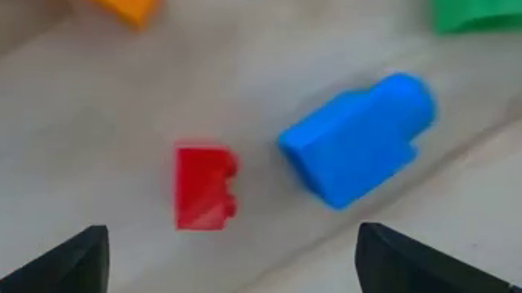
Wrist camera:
Width across the small red brick at x=202, y=189, please. A rough figure will do.

2 cm

wondering how long the small red brick at x=202, y=189 is
A rough figure will do.

3 cm

I'd like the distance from the camera to the blue brick at x=356, y=141. A rough figure will do.

19 cm

Looking at this photo, what's the depth of the small red brick at x=202, y=189? A rough figure will do.

19 cm

how far the small red brick at x=202, y=189 from the blue brick at x=356, y=141
A rough figure will do.

6 cm

